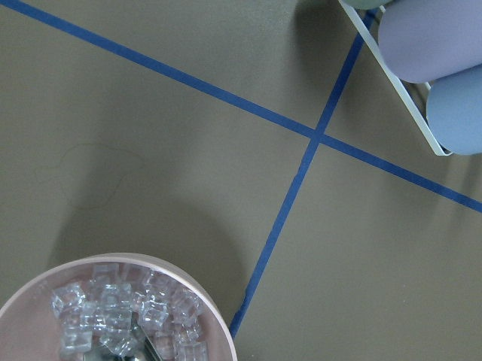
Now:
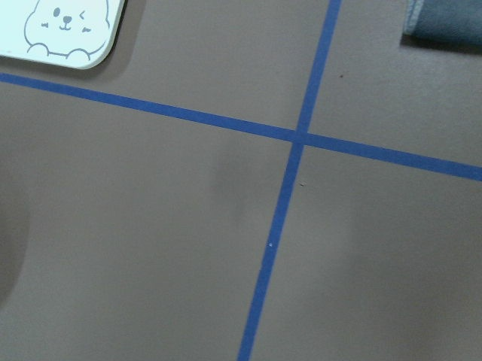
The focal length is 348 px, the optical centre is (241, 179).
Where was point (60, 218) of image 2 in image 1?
out of view
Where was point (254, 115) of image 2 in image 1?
out of view
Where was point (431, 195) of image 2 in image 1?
[33, 37]
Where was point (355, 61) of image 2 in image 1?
out of view
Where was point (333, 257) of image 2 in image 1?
out of view
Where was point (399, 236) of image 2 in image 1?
[5, 66]
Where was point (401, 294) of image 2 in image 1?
[0, 110]
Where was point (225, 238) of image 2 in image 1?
out of view
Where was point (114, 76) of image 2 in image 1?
out of view
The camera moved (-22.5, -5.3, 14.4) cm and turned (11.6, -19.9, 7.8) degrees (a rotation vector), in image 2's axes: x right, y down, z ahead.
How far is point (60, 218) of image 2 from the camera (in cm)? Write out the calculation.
Match in image 1: out of view, so can't triangulate
Depth ≈ 35.1 cm
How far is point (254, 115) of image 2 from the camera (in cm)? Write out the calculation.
Match in image 1: out of view, so can't triangulate
Depth ≈ 30.4 cm
